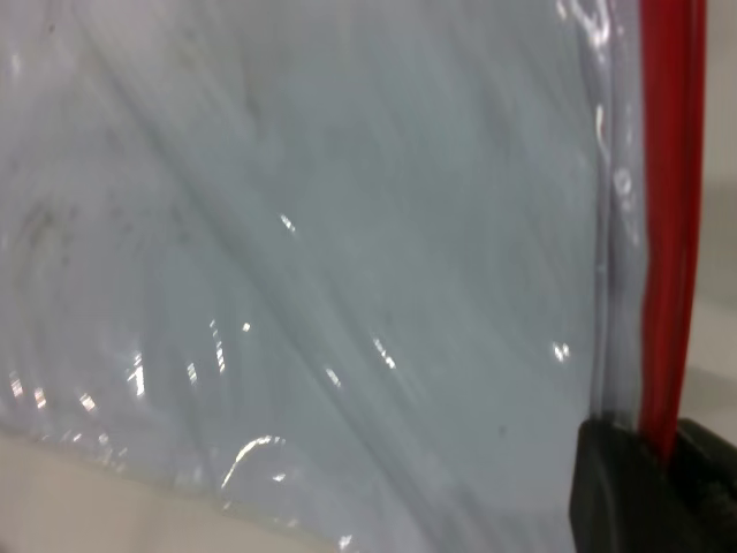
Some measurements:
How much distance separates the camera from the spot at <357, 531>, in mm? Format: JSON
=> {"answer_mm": 206}
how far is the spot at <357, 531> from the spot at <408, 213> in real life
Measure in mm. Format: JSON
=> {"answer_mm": 94}
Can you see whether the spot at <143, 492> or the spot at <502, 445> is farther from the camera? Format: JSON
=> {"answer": "spot at <143, 492>"}
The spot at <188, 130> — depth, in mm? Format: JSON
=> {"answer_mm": 218}
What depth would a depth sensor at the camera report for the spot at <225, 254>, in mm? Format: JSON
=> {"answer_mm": 217}
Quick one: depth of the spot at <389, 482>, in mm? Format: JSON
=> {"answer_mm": 202}
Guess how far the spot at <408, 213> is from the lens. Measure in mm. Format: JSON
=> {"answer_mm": 197}
